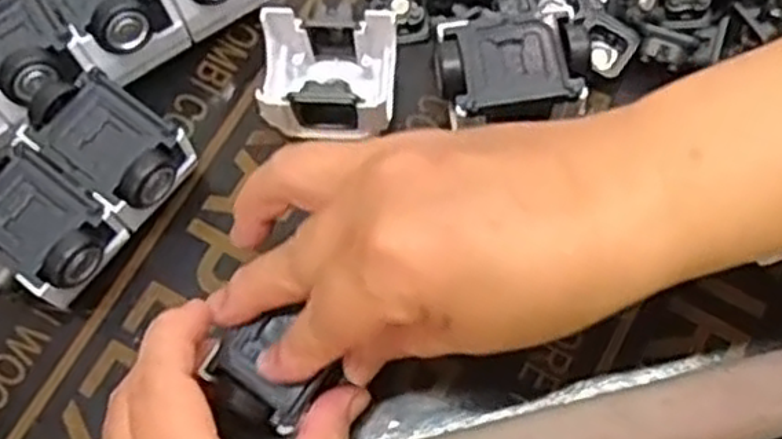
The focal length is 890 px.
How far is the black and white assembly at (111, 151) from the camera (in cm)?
38.5
